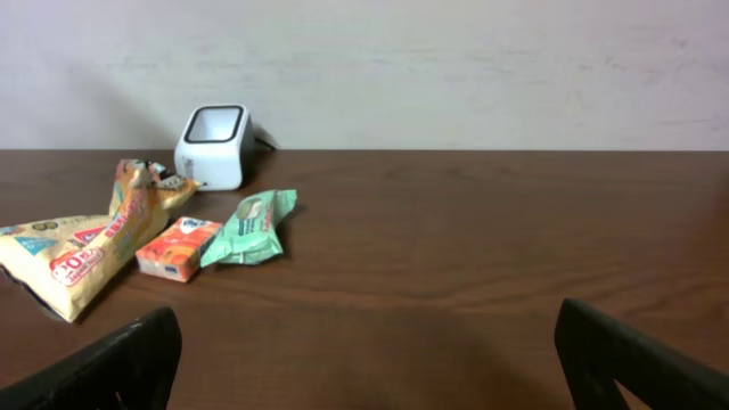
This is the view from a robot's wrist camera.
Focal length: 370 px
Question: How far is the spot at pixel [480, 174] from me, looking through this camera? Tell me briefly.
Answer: Roughly 523 mm from the viewpoint.

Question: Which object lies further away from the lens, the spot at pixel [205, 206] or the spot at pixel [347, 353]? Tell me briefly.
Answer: Looks like the spot at pixel [205, 206].

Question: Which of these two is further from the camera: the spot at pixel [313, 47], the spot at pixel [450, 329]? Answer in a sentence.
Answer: The spot at pixel [313, 47] is further away.

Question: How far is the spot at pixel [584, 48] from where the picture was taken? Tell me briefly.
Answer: 515 mm, roughly.

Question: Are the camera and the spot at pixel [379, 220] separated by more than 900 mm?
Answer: no

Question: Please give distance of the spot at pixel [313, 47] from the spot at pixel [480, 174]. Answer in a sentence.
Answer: It comes to 304 mm.

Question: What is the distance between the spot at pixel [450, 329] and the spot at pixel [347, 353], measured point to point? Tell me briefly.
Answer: Somewhere around 84 mm.

